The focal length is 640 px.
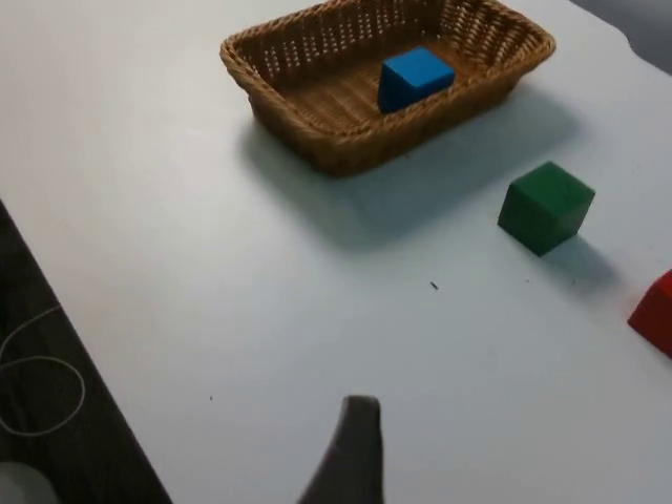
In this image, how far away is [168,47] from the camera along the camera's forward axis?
2.341 feet

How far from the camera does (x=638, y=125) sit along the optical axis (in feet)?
2.16

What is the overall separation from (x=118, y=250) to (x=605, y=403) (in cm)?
38.9

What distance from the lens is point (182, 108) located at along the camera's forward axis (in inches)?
25.46

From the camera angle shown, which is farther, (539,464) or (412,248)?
(412,248)

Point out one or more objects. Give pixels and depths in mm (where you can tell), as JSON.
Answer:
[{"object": "green cube", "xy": [545, 206], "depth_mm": 505}, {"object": "basket", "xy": [306, 110]}, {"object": "blue cube", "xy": [415, 77], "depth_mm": 587}]

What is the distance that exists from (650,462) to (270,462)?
9.84 inches

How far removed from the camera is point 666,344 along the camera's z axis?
1.562 ft

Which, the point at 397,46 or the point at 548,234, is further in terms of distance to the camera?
the point at 397,46

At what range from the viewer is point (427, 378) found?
45.9cm

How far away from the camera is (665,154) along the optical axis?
0.63 m

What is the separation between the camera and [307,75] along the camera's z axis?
67.2 cm

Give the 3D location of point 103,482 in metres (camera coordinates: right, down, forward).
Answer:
(-0.435, 0.399, 1.211)

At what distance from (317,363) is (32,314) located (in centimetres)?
119.1

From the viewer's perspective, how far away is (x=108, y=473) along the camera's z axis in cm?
122.3

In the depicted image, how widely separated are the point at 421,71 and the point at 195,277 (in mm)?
281

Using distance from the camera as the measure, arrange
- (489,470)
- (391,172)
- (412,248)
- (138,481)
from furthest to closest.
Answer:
1. (138,481)
2. (391,172)
3. (412,248)
4. (489,470)

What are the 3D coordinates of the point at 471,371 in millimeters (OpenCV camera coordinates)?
(99, 73, 465)
